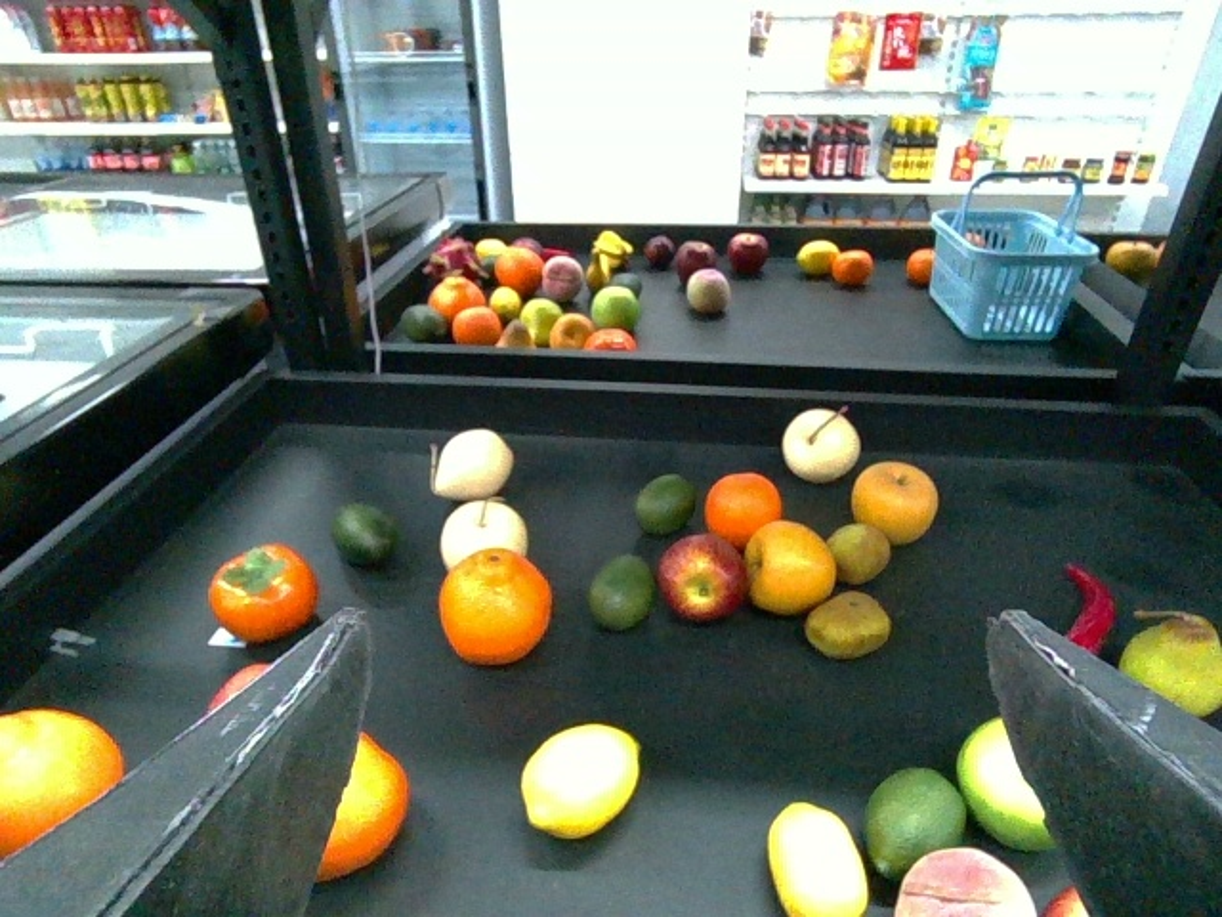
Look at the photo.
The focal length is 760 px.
The lemon — how wide is it in reality?
Options: 17 centimetres | 8 centimetres
8 centimetres
I want the one farther from the camera, the lemon or the large orange.
Options: the large orange | the lemon
the large orange
